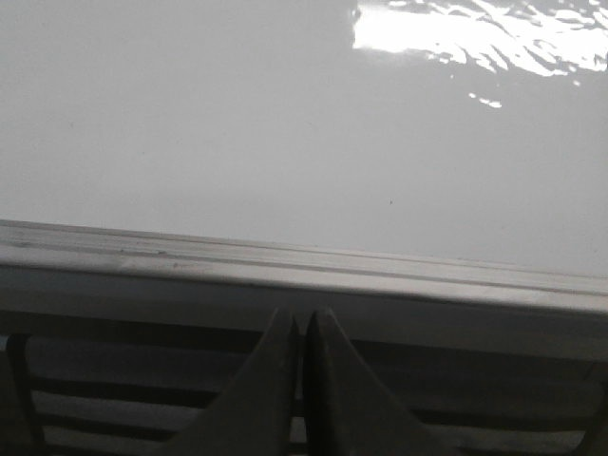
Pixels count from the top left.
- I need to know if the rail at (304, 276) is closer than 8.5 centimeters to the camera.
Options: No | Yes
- No
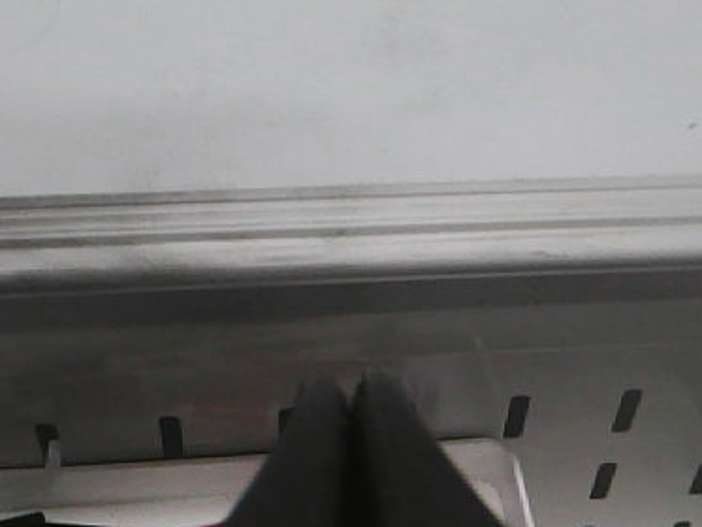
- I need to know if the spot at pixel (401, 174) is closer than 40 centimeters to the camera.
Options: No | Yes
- Yes
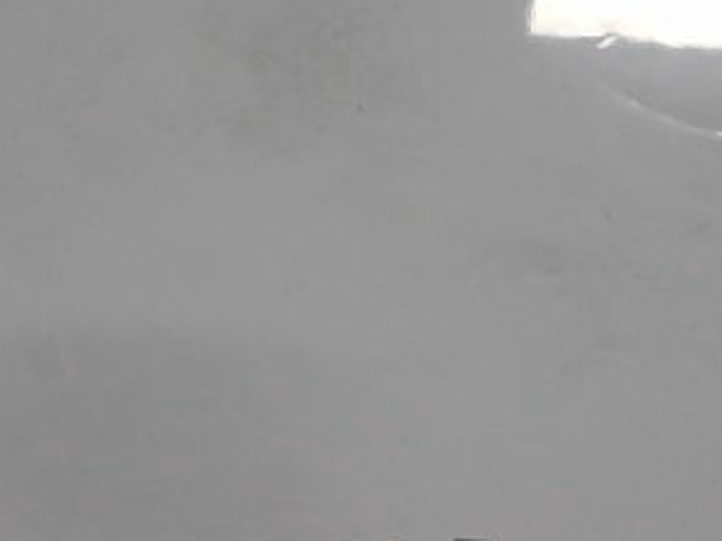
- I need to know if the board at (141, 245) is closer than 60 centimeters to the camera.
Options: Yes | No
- Yes
